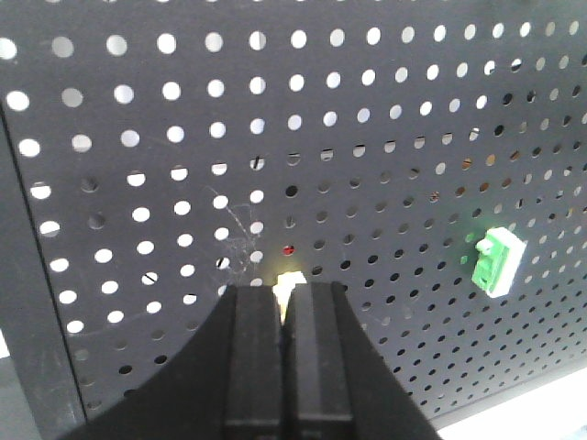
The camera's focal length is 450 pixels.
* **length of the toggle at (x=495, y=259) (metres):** 0.038
